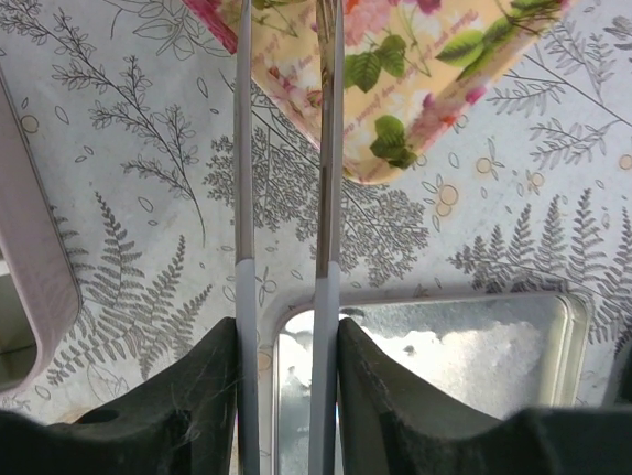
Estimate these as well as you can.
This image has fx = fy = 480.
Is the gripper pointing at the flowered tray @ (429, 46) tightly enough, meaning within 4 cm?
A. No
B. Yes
A.
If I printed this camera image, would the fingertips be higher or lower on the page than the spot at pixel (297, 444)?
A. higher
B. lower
A.
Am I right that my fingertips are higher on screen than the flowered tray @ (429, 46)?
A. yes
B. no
B.
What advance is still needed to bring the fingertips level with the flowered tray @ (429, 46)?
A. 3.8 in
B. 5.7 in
B.
